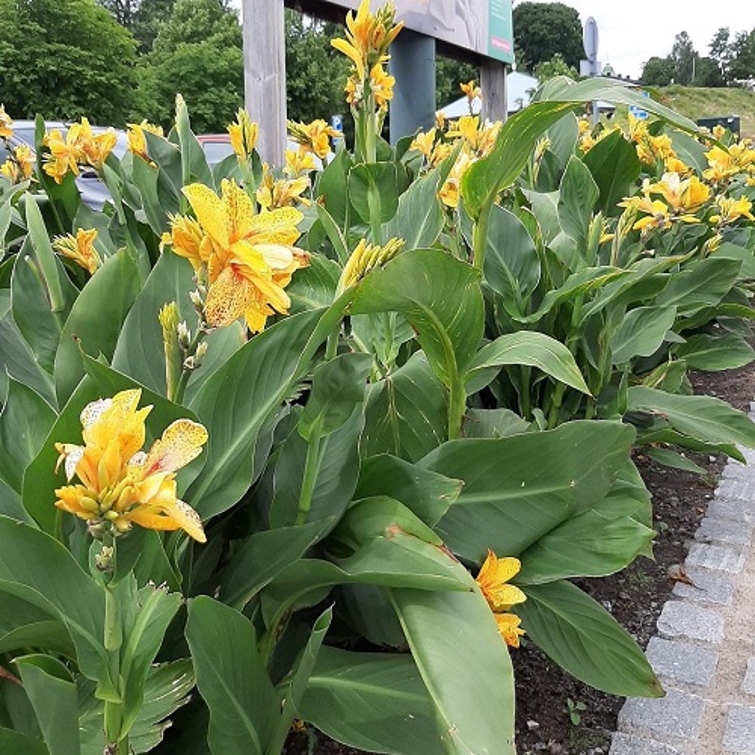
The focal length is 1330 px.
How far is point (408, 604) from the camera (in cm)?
163.8
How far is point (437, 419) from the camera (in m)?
2.11
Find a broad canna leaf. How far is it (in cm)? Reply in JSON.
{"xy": [526, 483], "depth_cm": 189.8}
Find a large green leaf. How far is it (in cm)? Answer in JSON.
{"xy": [251, 403], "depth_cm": 167.9}
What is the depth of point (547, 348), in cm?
194.7
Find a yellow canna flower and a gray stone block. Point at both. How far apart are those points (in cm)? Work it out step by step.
Yellow canna flower: pixel (129, 468), depth ≈ 131.9 cm
Gray stone block: pixel (663, 714), depth ≈ 226.0 cm
Difference across the image ≈ 87.9 cm
Depth difference = 226.0 - 131.9 = 94.1 cm
Total distance = √(difference across the image² + depth difference²) = √(87.9² + 94.1²) = 128.8 cm
